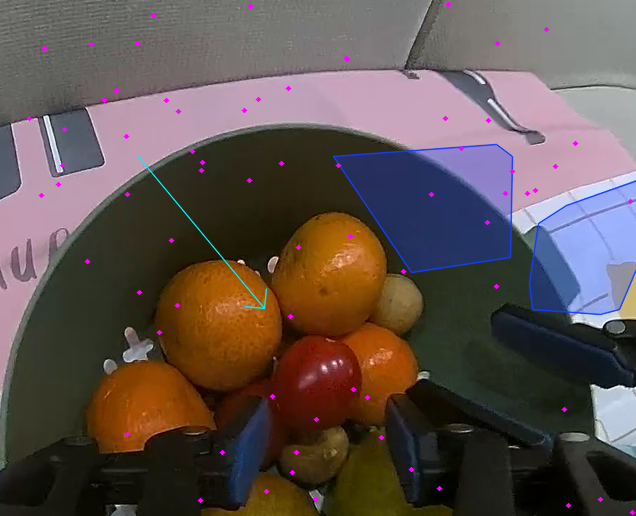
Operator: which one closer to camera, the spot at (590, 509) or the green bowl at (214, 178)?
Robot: spot at (590, 509)
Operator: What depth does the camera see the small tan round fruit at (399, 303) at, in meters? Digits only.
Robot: 0.192
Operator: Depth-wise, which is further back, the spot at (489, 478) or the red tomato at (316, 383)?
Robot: red tomato at (316, 383)
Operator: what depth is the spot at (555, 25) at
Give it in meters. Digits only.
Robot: 0.365
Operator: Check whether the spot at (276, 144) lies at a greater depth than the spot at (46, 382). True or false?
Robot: True
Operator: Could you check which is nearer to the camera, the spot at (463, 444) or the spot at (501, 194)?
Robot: spot at (463, 444)
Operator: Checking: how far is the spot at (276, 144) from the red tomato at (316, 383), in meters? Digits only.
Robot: 0.073
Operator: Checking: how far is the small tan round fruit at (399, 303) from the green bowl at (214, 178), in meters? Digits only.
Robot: 0.082
